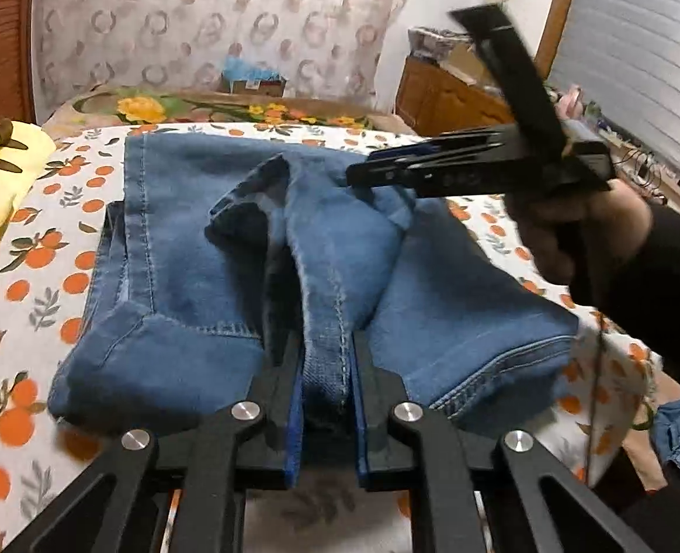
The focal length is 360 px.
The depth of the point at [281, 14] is 65 inches.
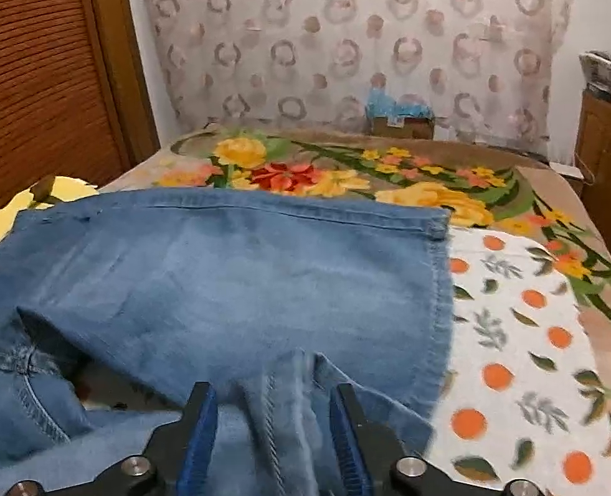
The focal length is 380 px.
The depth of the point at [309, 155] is 50 inches.
